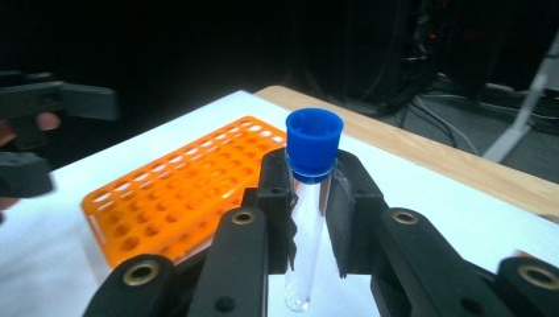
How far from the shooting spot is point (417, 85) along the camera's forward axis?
1.773 metres

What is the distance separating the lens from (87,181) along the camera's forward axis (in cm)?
41.9

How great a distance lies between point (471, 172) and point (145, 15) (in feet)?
3.492

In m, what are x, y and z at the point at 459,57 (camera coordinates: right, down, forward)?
(1.039, -0.577, 1.636)

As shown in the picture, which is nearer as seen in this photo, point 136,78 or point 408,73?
point 136,78

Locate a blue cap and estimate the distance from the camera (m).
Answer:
(314, 143), 0.066 m

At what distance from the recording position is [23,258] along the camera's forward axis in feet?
1.046

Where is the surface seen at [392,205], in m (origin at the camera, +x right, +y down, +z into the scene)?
(0.131, 0.055, 0.330)

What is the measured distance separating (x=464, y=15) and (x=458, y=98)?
1.554 ft

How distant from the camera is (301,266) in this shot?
3.89 inches

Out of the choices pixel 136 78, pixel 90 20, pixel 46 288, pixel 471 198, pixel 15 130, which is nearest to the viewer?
pixel 15 130

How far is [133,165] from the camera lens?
44.0 centimetres

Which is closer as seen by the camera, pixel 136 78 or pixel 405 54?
pixel 136 78

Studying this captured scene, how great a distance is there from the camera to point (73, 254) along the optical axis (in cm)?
31.7

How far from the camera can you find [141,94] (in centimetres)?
107.3

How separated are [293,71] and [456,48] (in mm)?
985

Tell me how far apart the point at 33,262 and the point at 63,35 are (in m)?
0.776

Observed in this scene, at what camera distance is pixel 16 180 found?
14.6 centimetres
